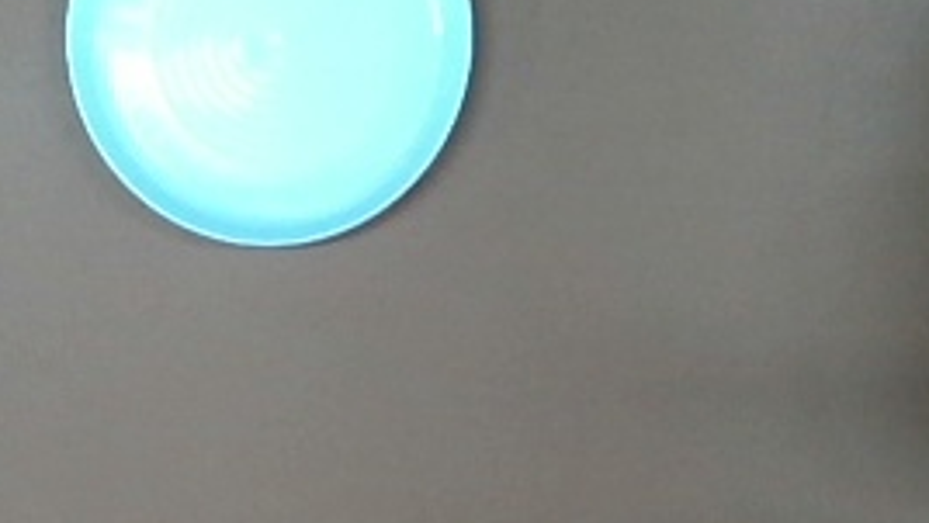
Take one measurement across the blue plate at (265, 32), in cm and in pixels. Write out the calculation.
Actual size ≈ 18.5 cm
Edge pixels: (67, 36), (469, 36)
Size in the image = 469 − 67 = 402 px
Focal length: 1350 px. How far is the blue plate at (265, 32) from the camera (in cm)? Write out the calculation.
Depth = focal length × actual size / size in the image = 1350 × 18.5 / 402 = 62.1 cm
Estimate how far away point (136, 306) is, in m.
0.66
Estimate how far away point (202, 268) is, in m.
0.65
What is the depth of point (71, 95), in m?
0.64
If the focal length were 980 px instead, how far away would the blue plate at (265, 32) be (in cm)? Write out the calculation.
Depth = focal length × actual size / size in the image = 980 × 18.5 / 402 = 45.1 cm
